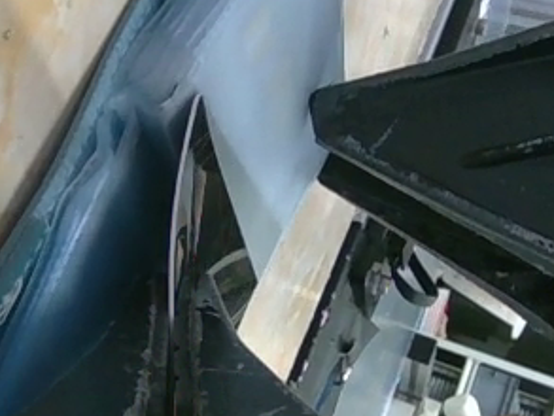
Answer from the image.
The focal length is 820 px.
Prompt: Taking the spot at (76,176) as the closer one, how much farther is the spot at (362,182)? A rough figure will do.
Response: approx. 10 cm

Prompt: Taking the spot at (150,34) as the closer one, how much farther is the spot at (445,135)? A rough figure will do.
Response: approx. 5 cm

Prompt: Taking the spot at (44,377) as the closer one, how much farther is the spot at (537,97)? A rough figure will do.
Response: approx. 9 cm

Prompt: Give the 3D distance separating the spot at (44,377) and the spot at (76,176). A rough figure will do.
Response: approx. 4 cm

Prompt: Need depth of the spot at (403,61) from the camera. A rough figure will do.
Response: approx. 38 cm

